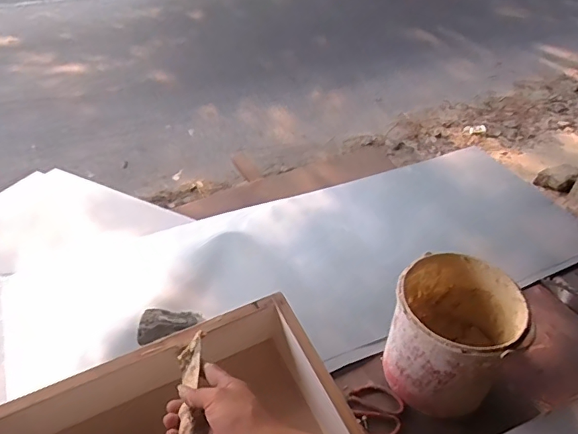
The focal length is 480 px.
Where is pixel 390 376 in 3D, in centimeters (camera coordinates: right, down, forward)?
(16.5, 25.9, 77.0)

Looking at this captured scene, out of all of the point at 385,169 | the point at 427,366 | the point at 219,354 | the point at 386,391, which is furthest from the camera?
the point at 385,169

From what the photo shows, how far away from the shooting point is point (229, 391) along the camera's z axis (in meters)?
0.489

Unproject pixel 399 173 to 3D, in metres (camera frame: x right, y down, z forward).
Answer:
(0.276, -0.108, 1.206)

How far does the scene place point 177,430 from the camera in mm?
513

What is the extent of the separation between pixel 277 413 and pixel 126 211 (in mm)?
635

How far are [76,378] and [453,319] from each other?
58.2 cm

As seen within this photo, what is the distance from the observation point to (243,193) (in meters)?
1.163

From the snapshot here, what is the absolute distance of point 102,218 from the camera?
42.56 inches

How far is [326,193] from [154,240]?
16.78 inches

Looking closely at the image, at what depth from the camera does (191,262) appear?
0.941 meters

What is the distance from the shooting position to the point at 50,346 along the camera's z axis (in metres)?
0.794

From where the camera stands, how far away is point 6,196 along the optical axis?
1.127 metres

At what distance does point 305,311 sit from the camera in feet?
3.068

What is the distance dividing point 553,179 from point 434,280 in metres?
2.196

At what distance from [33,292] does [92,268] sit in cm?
11.0

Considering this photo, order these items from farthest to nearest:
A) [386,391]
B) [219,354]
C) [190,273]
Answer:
1. [190,273]
2. [386,391]
3. [219,354]

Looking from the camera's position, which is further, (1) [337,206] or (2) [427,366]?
(1) [337,206]

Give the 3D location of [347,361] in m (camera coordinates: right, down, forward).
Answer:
(0.100, 0.248, 0.813)

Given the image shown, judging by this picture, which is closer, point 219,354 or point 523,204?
point 219,354

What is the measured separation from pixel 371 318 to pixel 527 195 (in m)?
0.531

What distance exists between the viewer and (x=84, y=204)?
110.4 centimetres

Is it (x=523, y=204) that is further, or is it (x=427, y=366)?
(x=523, y=204)
